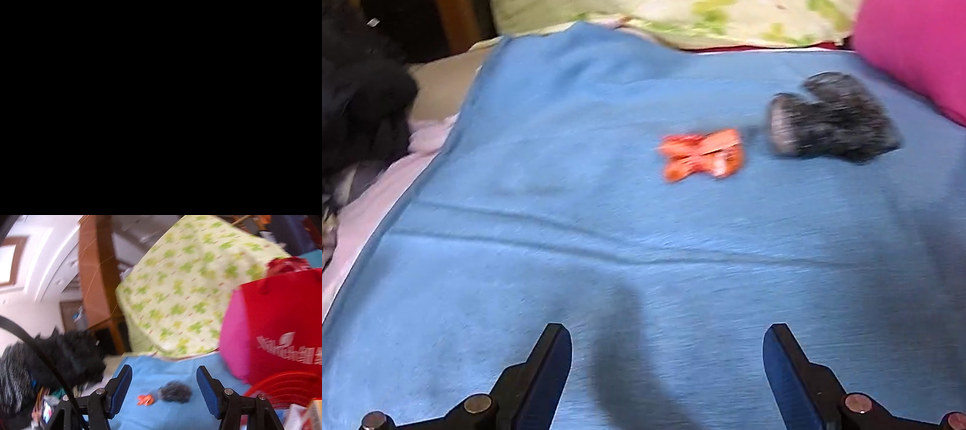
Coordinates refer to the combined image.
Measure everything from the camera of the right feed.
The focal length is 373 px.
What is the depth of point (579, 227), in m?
0.300
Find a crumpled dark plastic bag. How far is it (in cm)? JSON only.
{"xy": [832, 117], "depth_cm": 29.7}
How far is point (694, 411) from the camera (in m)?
0.180
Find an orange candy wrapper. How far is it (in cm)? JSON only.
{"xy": [701, 155], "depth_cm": 32.4}
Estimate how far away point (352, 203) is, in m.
0.422
